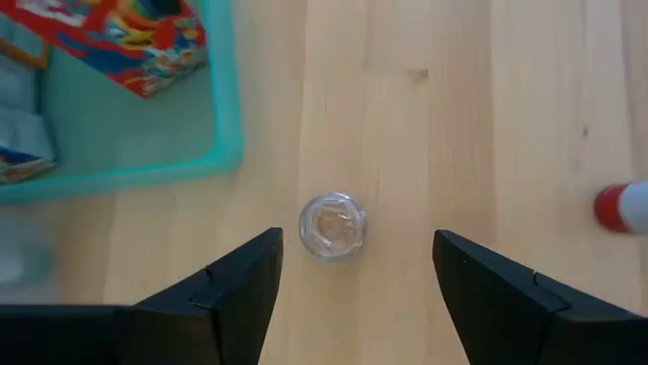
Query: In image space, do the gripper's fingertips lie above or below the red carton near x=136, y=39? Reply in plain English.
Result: In the image, the gripper's fingertips are below the red carton near x=136, y=39.
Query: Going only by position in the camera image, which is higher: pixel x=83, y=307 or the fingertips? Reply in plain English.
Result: In the camera image, the fingertips appear higher than pixel x=83, y=307.
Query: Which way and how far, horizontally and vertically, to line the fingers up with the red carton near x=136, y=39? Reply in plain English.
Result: Jog 12.9 centimeters left and 7.2 centimeters up.
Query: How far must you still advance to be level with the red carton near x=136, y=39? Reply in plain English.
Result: Estimated 12.4 centimeters.
